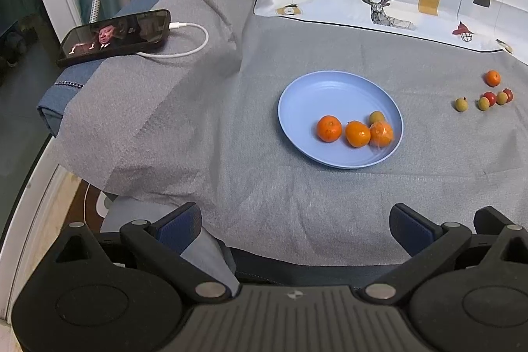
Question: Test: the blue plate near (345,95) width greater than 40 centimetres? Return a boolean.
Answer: False

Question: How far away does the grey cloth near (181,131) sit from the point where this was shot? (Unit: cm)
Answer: Approximately 31.3 centimetres

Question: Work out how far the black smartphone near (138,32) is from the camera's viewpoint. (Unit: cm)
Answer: Approximately 30.1 centimetres

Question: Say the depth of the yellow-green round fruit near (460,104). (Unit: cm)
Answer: Approximately 48.8 centimetres

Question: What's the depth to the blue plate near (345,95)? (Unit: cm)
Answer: Approximately 48.4 centimetres

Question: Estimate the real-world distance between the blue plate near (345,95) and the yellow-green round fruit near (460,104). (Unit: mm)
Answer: Approximately 228 millimetres

